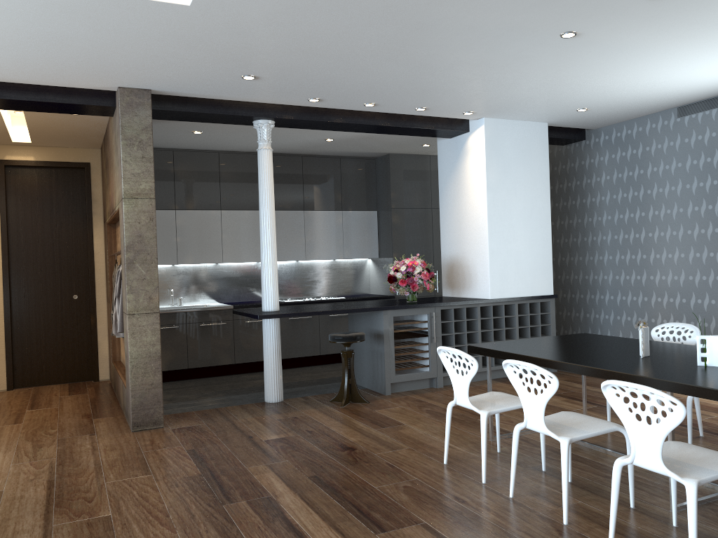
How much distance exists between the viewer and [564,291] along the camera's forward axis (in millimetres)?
8502

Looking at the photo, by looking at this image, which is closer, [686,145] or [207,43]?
[207,43]

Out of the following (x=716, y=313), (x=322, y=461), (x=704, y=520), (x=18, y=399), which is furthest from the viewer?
(x=18, y=399)

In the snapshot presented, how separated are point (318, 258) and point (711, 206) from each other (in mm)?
4990

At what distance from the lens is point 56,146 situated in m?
7.80

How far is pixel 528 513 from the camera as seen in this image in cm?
339

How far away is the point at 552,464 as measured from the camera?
416 centimetres

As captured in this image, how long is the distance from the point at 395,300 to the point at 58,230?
171 inches

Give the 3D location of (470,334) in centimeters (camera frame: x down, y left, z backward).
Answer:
(76, -129, -717)

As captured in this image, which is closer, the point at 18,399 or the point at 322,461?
the point at 322,461

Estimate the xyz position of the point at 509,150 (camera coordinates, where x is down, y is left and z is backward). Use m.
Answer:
(-1.37, -1.74, -7.19)

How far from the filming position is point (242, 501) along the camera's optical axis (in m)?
3.70

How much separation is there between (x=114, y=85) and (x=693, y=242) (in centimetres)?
603

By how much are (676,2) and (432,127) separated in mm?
3313

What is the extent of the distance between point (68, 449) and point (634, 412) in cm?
422

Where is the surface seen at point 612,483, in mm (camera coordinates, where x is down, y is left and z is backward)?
(1014, -1196, -2935)

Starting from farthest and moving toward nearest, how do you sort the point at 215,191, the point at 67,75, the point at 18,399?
the point at 215,191 → the point at 18,399 → the point at 67,75

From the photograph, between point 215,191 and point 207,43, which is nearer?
point 207,43

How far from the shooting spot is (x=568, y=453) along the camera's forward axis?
3.24 meters

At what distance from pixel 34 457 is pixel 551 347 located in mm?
3988

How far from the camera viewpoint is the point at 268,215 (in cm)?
637

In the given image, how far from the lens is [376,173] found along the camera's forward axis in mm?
9455

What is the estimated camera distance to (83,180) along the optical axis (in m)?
8.01
